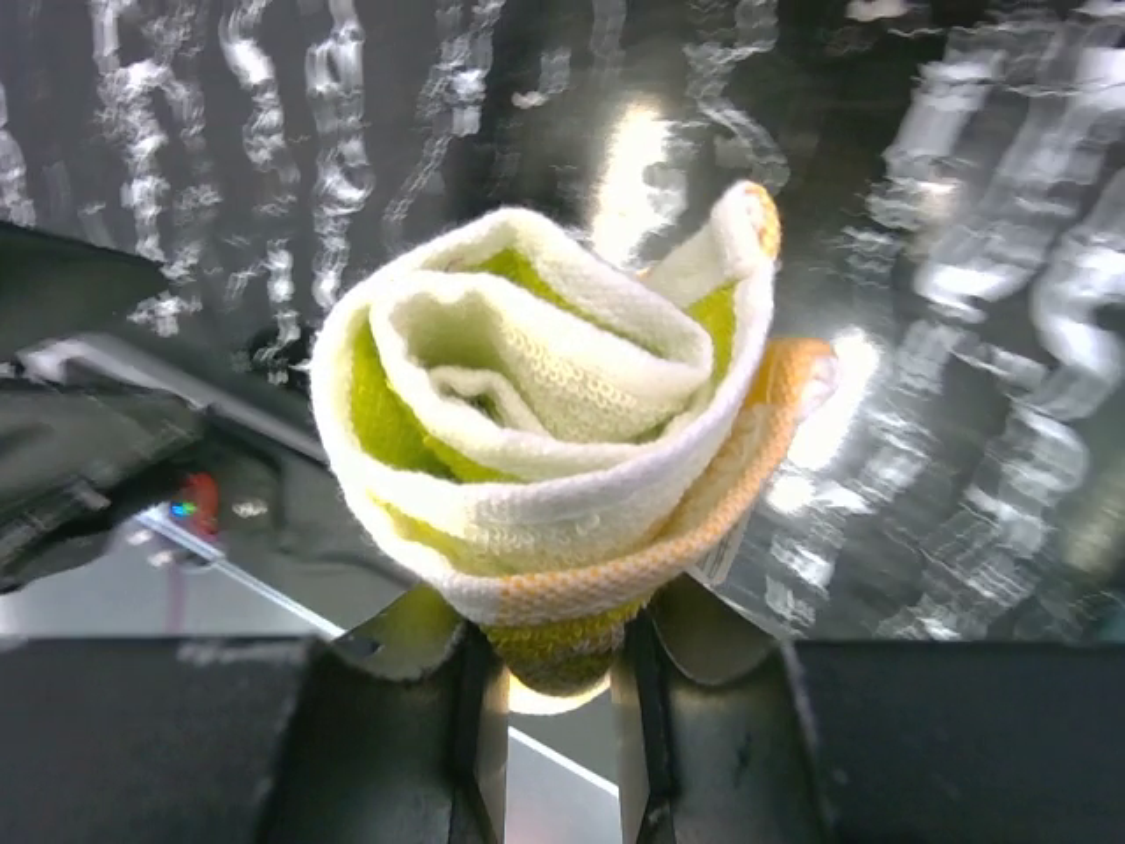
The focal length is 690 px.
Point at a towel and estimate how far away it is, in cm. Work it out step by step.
Pixel: (549, 422)
Edges: (401, 561), (757, 186)
Apparent size = √((757 − 401)² + (561 − 186)²) = 517 px
Physical size ≈ 6.9 cm
Depth = focal length × physical size ÷ apparent size = 690 × 6.9 ÷ 517 = 9.2 cm
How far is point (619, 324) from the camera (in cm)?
8.5
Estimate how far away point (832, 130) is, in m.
0.256
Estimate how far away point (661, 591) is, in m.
0.096
